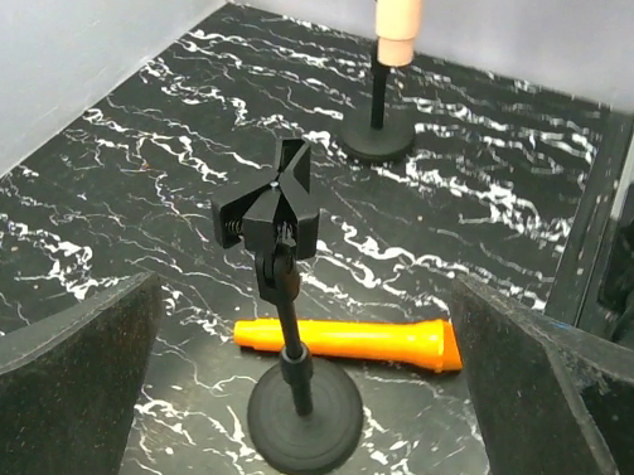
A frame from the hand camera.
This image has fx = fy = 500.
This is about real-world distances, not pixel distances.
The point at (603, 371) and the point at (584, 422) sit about 0.9 centimetres from each other.
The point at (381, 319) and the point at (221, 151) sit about 33.3 centimetres from each other.
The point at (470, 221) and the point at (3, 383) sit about 58.2 centimetres from each other.
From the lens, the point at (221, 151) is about 69.2 centimetres away.
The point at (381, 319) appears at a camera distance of 53.0 centimetres.
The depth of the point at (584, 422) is 8.0 centimetres.
